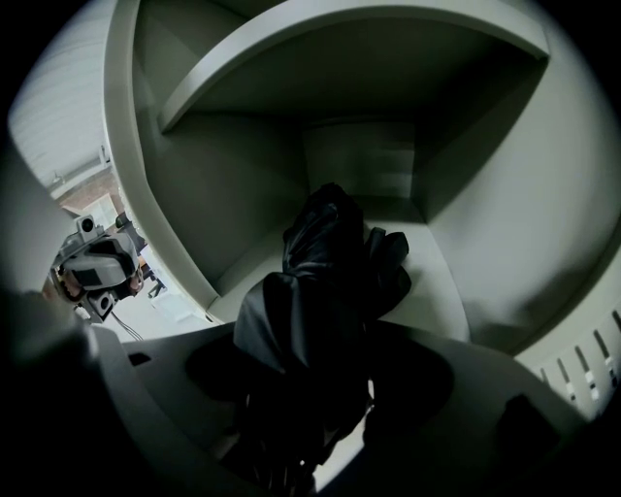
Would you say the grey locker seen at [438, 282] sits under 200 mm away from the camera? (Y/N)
Y

